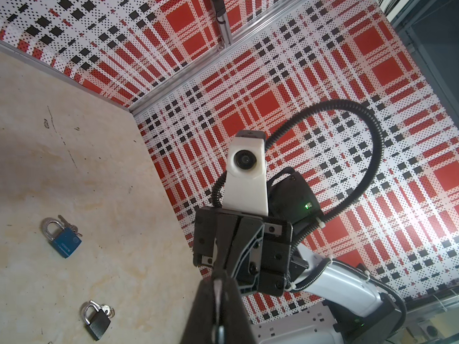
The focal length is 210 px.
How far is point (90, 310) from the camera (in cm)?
34.2
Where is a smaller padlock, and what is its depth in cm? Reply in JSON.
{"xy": [97, 325], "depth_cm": 33.1}
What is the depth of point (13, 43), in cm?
46.3
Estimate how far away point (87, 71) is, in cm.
62.2
